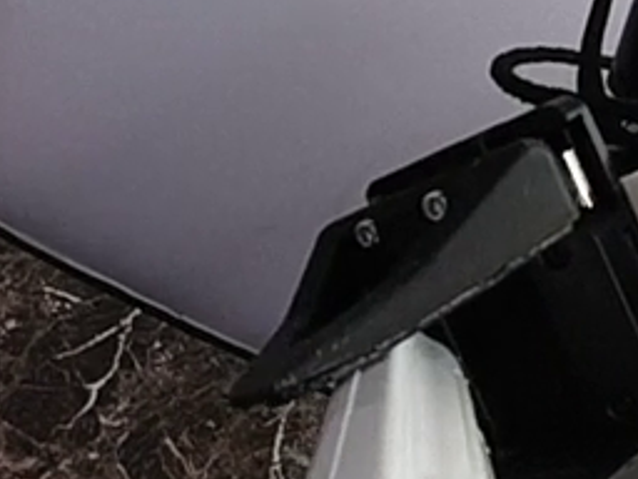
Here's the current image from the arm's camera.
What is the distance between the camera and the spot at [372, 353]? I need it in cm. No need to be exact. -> Around 15 centimeters
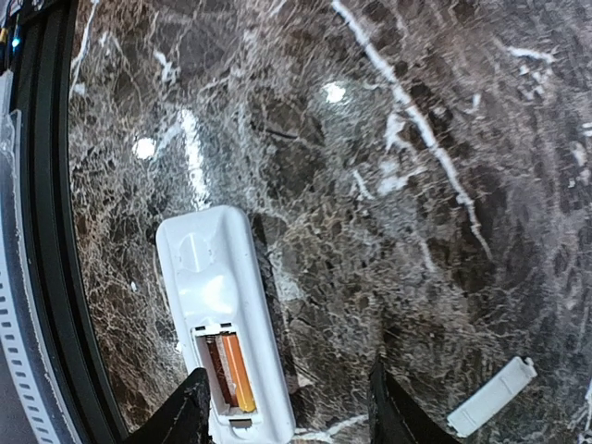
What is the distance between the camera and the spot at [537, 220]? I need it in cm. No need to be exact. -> Around 14 centimeters
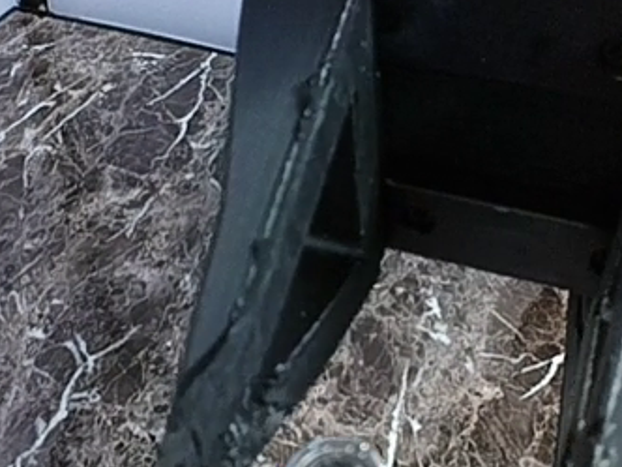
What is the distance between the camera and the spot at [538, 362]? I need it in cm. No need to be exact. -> Around 46 centimeters
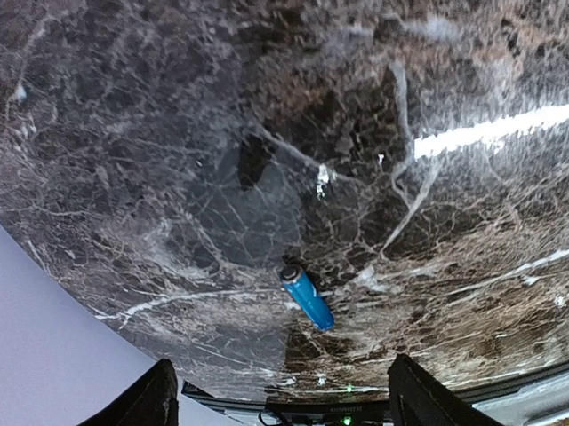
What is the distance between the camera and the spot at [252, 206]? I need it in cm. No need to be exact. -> Around 11 centimeters
